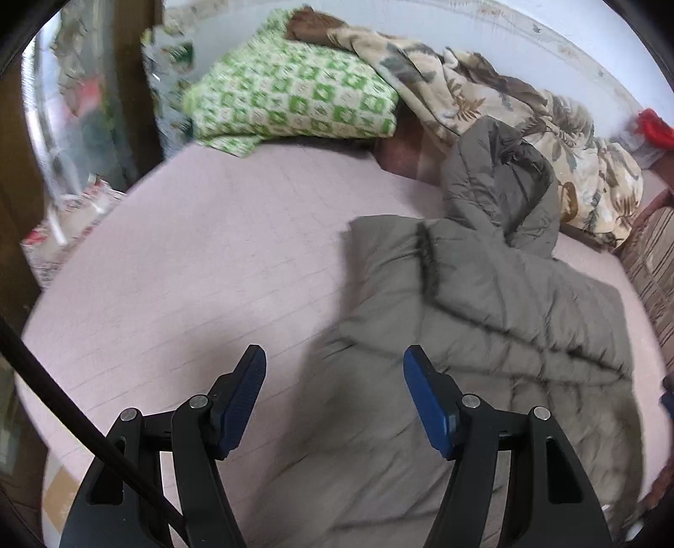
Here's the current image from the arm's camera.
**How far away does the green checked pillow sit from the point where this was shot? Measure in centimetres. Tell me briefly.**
41.2 cm, roughly.

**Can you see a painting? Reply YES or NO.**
NO.

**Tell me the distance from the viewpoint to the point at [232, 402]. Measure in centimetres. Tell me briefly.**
7.1 cm, roughly.

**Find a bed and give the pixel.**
[177, 269]

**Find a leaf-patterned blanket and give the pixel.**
[484, 97]

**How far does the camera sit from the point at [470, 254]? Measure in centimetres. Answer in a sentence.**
The camera is 23.8 cm from the point at [470, 254].

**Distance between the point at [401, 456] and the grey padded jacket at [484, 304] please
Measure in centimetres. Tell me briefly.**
Best guess: 15.1 cm.

